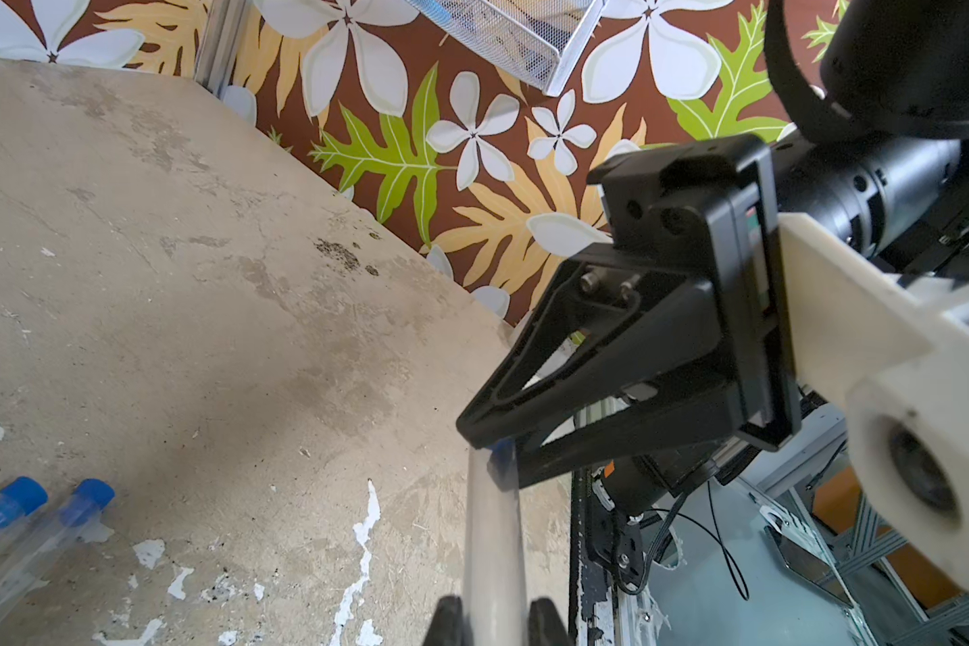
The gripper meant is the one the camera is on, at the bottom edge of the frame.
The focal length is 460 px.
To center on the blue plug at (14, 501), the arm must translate left.
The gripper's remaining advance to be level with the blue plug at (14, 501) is 4.0 inches.
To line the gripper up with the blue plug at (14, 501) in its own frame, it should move 8.8 inches left and 2.3 inches down.
